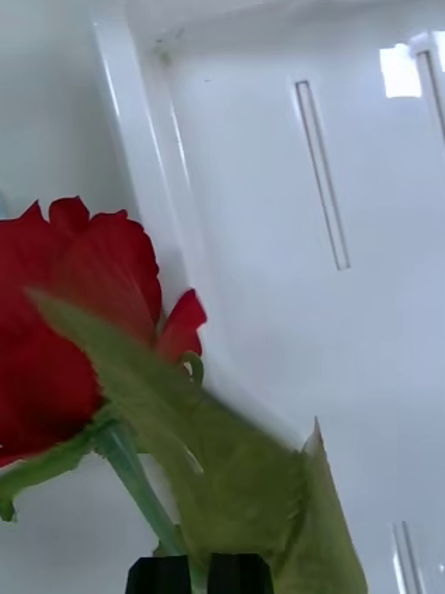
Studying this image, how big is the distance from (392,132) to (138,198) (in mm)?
100

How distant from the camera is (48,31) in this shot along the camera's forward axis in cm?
21.7

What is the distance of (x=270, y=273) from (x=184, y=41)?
96mm

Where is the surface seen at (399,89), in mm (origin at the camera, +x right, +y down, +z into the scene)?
(66, -78, 211)

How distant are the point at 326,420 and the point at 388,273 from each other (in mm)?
62

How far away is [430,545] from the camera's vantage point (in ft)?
0.729

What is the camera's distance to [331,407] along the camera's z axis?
0.219 metres

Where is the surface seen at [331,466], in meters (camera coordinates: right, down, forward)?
(0.043, 0.067, 0.221)

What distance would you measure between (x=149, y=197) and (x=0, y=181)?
2.96 inches

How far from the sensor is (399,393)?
0.217 metres

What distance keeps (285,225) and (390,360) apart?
0.066m

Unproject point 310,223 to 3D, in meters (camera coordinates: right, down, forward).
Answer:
(0.034, -0.028, 0.216)

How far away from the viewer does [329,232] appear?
216 mm

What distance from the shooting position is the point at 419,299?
21.5cm

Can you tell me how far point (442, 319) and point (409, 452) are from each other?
0.176 ft

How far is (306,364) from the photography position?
21.9 cm

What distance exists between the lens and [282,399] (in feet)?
0.721

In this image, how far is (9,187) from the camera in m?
0.220
